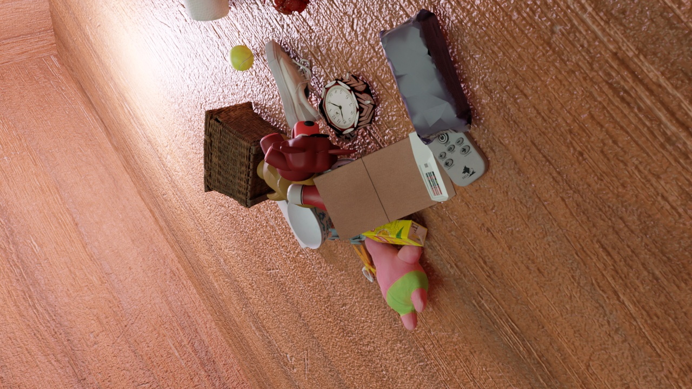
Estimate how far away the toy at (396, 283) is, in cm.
110.4
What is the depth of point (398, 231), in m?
1.03
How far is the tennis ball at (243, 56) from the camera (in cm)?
127.4
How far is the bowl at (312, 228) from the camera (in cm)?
130.0
